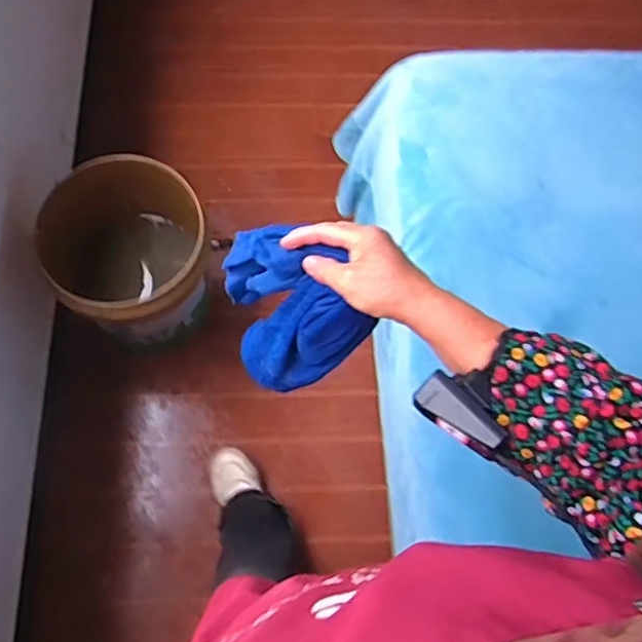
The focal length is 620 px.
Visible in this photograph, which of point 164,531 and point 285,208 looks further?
point 285,208

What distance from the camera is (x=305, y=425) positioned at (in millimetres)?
1356

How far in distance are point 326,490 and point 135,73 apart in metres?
1.20

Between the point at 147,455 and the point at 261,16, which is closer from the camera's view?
the point at 147,455

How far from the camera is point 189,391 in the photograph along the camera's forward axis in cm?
139.0

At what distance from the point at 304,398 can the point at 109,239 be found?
0.53 m

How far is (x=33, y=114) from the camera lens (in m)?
1.26

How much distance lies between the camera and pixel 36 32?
137.0 cm

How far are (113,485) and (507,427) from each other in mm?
1106

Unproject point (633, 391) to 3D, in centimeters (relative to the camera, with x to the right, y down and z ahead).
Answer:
(20.3, 4.6, 41.5)

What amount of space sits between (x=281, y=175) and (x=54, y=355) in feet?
2.29

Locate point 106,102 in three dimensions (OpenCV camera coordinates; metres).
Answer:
(-0.569, -0.579, 1.583)

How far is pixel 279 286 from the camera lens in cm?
58.4

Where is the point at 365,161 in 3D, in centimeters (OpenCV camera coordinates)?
(9.1, -33.5, 128.9)

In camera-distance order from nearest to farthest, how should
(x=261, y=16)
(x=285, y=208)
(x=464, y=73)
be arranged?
(x=464, y=73) → (x=285, y=208) → (x=261, y=16)

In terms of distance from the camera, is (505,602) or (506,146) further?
(506,146)

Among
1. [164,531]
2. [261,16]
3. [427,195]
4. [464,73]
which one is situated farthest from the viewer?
[261,16]

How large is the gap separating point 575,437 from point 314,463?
96.9 centimetres

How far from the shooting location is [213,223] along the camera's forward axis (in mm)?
1529

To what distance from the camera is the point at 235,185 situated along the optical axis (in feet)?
5.08

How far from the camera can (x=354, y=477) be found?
132.0 cm

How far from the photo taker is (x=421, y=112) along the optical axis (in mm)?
1068

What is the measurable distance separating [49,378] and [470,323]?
1.12 metres
